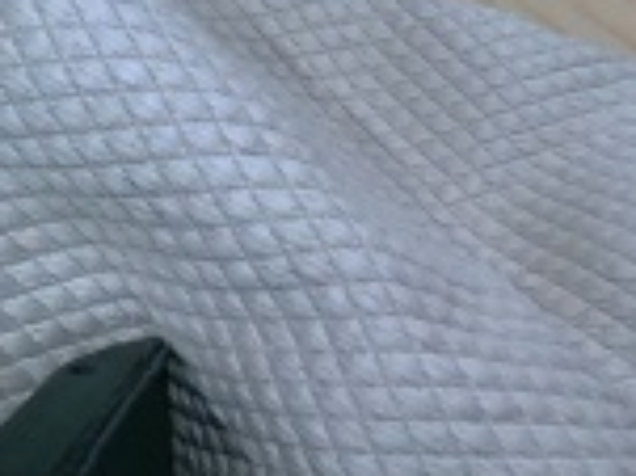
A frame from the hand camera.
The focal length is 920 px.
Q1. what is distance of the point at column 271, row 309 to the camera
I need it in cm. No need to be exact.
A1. The camera is 8cm from the point at column 271, row 309.

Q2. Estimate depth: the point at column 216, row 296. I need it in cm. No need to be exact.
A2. I'd estimate 9cm.

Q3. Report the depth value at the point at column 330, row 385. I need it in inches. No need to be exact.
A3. The depth is 3in.

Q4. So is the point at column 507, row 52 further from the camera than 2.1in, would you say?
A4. Yes.

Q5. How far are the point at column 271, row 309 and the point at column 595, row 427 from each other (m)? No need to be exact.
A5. About 0.03m apart.

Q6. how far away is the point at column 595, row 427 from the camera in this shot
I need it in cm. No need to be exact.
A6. Maybe 8cm.

